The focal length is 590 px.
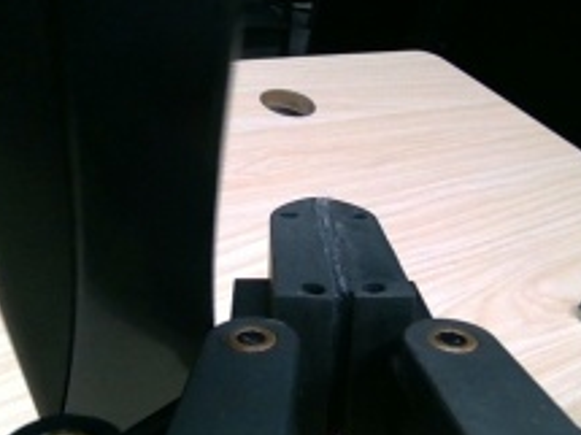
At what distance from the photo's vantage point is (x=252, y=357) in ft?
0.23

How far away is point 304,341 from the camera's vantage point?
0.08m

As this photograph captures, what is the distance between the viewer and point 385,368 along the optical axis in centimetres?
8.4

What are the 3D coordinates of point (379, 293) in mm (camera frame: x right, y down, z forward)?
(13, 11, 83)

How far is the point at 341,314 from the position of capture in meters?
0.09

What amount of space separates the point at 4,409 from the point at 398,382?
0.22 meters

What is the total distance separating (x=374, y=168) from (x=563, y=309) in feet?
0.56

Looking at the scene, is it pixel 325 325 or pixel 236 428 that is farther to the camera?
pixel 325 325

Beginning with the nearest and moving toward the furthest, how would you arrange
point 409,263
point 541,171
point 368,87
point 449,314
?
1. point 449,314
2. point 409,263
3. point 541,171
4. point 368,87

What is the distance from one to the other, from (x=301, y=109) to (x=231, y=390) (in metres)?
0.47

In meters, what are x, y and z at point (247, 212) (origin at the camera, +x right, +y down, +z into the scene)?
(-0.029, -0.003, 0.387)

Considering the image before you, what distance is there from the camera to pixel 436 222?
16.60 inches

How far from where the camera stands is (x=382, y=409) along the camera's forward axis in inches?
3.34

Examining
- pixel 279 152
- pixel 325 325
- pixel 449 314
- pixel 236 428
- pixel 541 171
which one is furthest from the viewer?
pixel 541 171

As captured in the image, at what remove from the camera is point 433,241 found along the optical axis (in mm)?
402

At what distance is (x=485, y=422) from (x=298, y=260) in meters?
0.04

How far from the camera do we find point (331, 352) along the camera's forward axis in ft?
0.27

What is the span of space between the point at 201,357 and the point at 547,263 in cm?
38.7

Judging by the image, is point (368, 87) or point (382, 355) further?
point (368, 87)

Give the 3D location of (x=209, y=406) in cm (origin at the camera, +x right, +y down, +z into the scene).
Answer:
(-0.9, 2.0, 6.2)

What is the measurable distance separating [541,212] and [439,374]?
43.3 centimetres

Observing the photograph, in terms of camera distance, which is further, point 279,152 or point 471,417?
point 279,152

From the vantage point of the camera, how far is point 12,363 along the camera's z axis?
0.862 ft
